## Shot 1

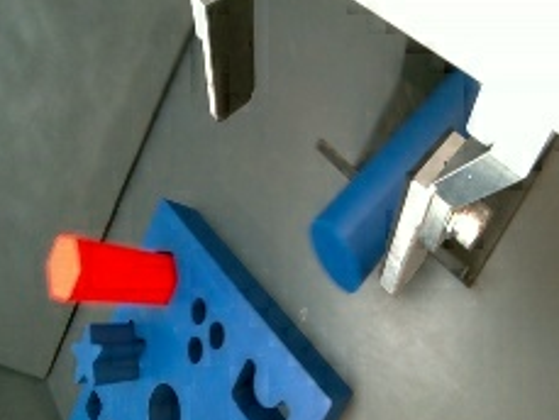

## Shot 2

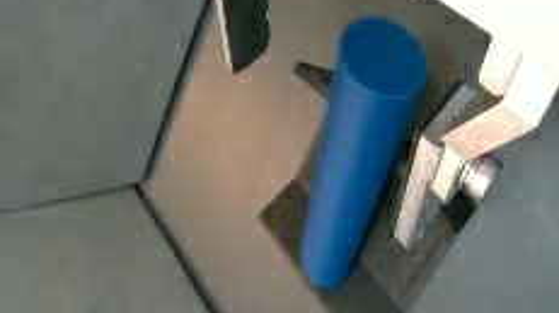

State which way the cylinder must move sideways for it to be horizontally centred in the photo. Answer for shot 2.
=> left
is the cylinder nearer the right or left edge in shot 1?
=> left
